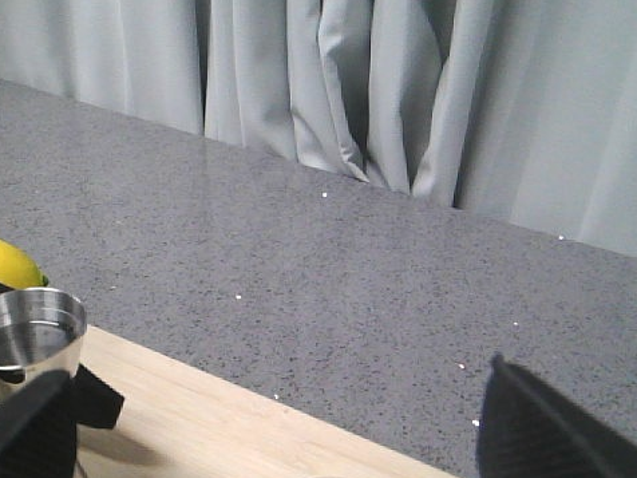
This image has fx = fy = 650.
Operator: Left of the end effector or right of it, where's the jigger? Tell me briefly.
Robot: The answer is left.
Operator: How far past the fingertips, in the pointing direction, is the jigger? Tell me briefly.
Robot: About 13.5 cm along the axis.
